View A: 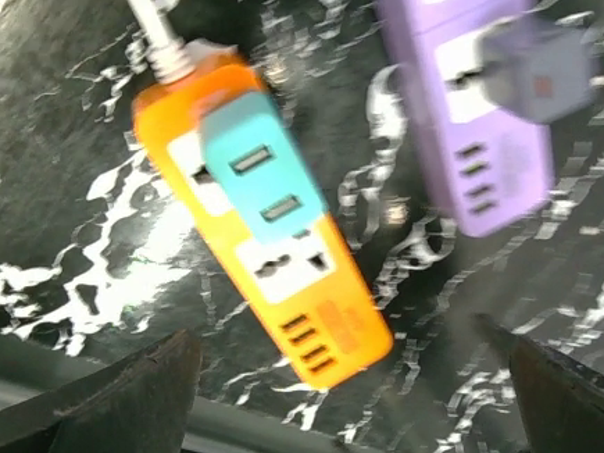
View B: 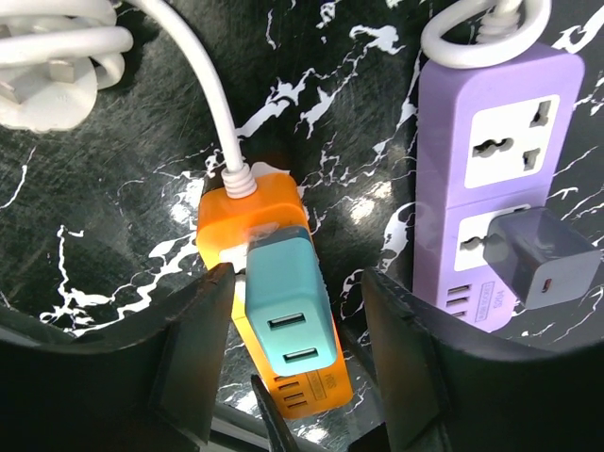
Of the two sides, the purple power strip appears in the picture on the right.
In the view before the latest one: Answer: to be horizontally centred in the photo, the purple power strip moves left.
